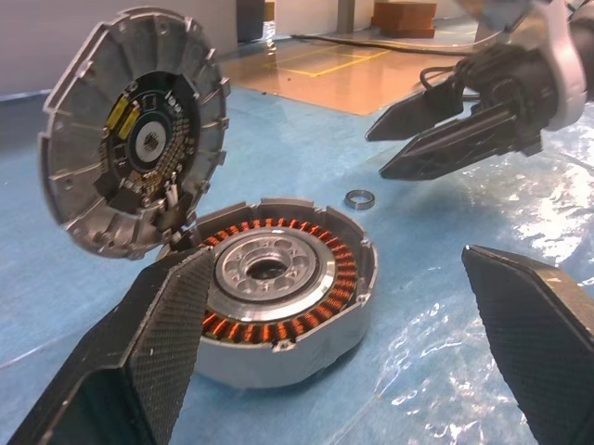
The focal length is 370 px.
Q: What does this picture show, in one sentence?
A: It shows an opened electric motor-like device with copper coils, seen between the fingers of a gripper, with another black gripper nearby.
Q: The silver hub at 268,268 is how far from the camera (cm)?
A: 16.8 cm
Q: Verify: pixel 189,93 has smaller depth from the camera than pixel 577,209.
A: Yes
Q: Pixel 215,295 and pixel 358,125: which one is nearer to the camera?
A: Pixel 215,295
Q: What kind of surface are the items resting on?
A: They are resting on a shiny blue surface.
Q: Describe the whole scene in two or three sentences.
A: An opened round motor or actuator with a ring of copper windings sits on a blue surface, with its grey finned cover, which holds a circuit board, tilted up beside it. A small ring lies nearby, and a second black robotic gripper reaches in from the upper right. Two dark textured fingers frame the lower part of the view.
